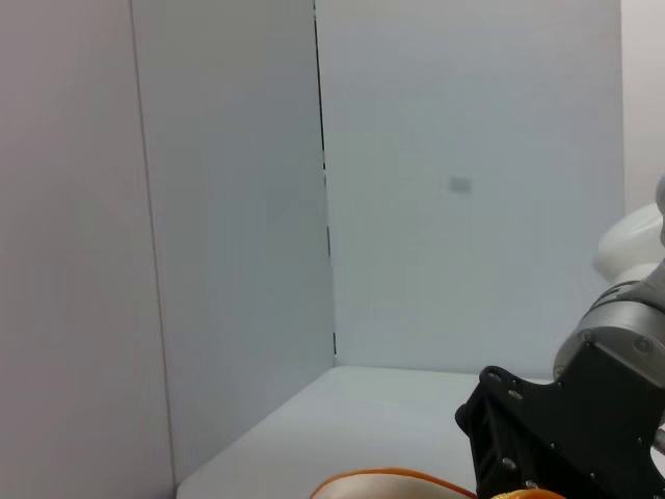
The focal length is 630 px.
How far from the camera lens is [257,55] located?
0.764 meters

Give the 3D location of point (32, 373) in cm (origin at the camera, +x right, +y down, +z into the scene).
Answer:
(-20.8, 8.6, 45.4)

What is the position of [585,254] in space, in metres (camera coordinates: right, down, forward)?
(0.337, 0.002, 0.828)

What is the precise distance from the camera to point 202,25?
2.162ft

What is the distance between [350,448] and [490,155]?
433 mm

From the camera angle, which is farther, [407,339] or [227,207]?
[407,339]

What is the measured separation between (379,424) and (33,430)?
387 millimetres

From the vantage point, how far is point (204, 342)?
25.56 inches

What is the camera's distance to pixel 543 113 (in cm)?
82.4

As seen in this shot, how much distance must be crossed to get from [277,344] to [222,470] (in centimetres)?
20.1

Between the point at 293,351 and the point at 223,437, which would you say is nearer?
the point at 223,437

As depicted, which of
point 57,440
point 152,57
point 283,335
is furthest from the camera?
point 283,335

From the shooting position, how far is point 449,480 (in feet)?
1.911

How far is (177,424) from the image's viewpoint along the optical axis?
60.6 cm

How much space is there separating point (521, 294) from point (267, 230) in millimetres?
357

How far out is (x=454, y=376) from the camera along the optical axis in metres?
0.879

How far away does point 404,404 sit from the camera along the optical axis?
2.558 feet

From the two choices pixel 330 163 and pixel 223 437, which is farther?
pixel 330 163

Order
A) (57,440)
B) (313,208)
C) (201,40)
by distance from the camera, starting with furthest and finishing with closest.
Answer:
(313,208) > (201,40) > (57,440)

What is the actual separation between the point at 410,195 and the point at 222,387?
1.284 feet

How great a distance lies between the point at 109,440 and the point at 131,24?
35.6cm

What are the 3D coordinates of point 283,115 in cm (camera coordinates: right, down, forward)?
(-5.5, -17.7, 82.2)

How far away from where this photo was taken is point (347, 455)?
2.116ft
